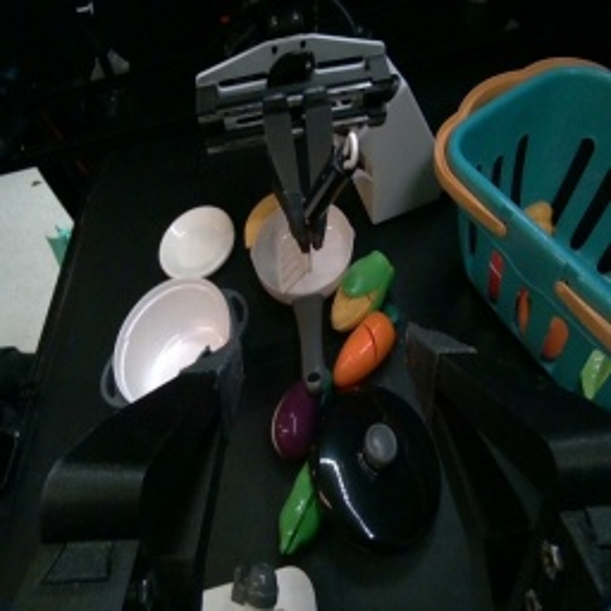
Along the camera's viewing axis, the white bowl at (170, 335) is 38.8 cm out.
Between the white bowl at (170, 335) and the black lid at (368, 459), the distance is 22.1 cm.
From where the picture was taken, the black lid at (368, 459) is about 29.9 cm away.
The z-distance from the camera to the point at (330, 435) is 31.8 cm.
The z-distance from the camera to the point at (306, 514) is 29.7 cm.
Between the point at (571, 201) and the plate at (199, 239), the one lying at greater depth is the plate at (199, 239).
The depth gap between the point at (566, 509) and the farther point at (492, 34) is 54.5 cm.
